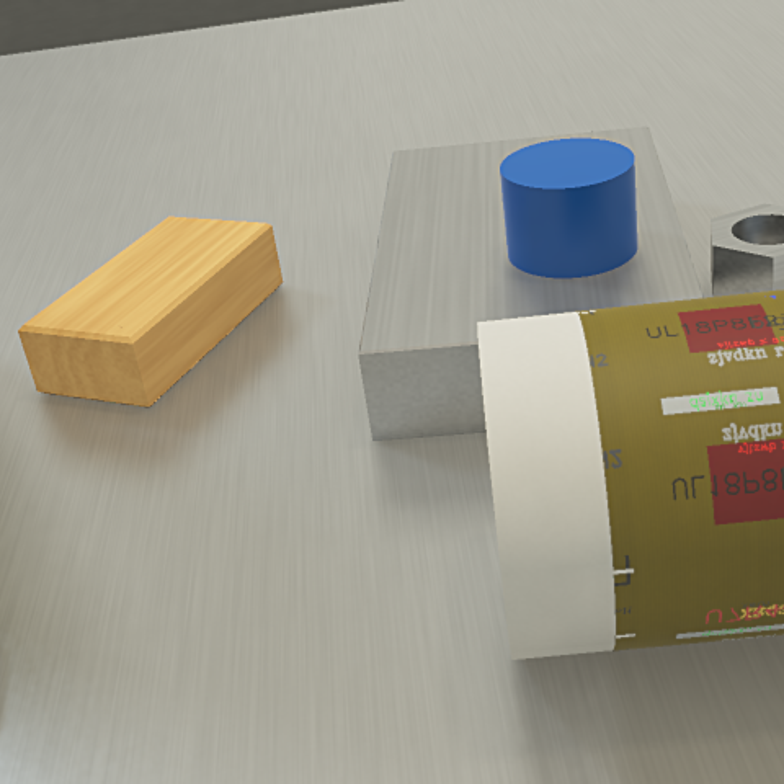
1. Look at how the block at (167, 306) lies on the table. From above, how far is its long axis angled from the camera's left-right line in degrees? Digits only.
65
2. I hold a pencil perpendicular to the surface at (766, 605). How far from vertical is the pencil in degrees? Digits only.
76
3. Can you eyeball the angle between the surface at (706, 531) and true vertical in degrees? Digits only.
17
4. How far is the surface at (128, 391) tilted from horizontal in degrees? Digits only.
90
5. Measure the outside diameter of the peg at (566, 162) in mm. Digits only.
28
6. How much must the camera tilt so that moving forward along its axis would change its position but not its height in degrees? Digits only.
30
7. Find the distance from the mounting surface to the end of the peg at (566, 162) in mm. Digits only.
20
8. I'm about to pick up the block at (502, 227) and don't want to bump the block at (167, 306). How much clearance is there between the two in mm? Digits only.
29
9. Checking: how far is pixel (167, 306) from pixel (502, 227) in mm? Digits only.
77
